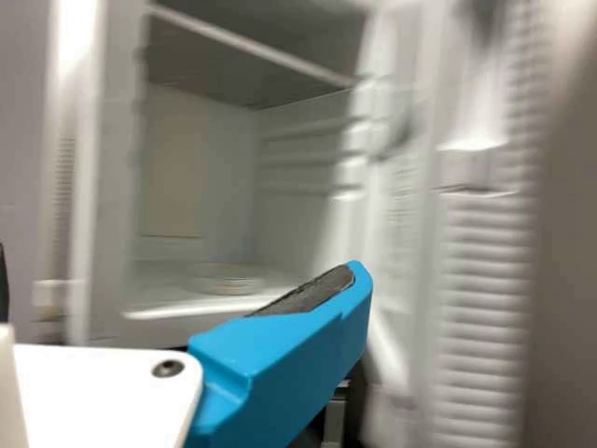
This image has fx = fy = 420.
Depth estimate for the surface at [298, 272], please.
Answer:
Somewhere near 23.1 in.
